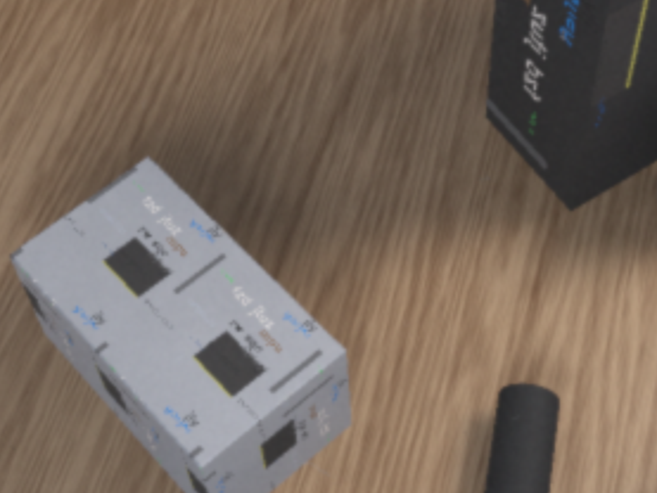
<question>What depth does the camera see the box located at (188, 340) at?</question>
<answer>The distance from the camera to the box located at (188, 340) is 52.4 cm.</answer>
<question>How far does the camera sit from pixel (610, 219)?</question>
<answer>The photo places pixel (610, 219) at a depth of 62.4 cm.</answer>
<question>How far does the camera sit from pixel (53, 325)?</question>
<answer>The camera sees pixel (53, 325) at a depth of 57.0 cm.</answer>
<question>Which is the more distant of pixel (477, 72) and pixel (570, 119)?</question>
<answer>Between pixel (477, 72) and pixel (570, 119), the object deeper in the scene is pixel (477, 72).</answer>
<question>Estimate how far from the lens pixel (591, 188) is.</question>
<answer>Relative to the camera, pixel (591, 188) sits at a depth of 62.0 cm.</answer>
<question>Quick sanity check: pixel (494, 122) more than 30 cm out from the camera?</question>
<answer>Yes.</answer>
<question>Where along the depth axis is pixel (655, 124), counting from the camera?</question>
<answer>The z-distance from the camera to pixel (655, 124) is 60.8 cm.</answer>
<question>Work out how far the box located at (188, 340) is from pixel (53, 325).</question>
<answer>The vector from the box located at (188, 340) to pixel (53, 325) has a length of 7.6 cm.</answer>
